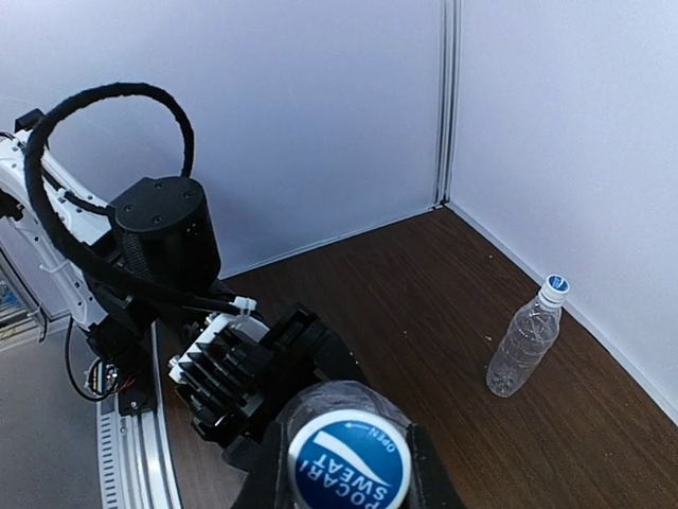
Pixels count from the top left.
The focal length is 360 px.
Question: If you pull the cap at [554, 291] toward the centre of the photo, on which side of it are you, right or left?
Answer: left

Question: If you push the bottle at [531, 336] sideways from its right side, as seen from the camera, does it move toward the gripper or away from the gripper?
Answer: toward the gripper

